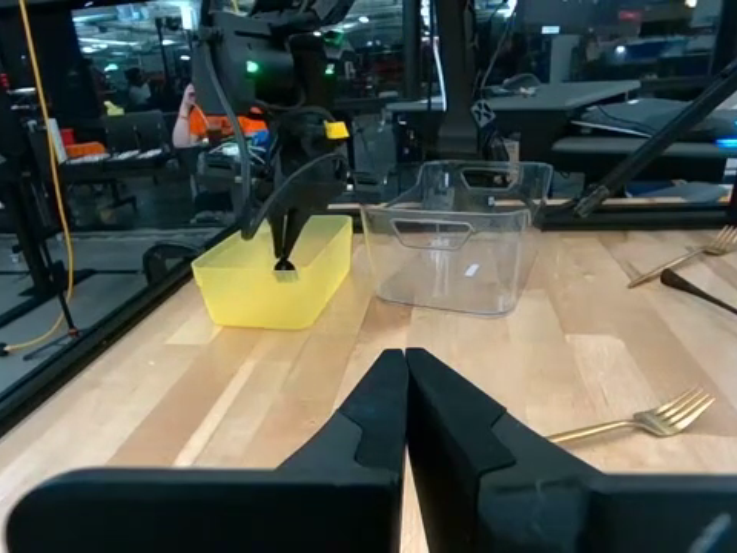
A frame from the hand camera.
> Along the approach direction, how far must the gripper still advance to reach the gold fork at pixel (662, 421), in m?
The gold fork at pixel (662, 421): 0.185m.
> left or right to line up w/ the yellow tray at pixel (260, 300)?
Left.
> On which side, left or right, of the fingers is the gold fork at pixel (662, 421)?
Hmm, right.
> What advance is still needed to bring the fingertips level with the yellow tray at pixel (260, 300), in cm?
Something like 34.9cm.
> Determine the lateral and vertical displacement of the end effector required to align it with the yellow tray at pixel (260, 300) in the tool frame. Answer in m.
It's 0.102m to the left and 0.125m down in the gripper's frame.
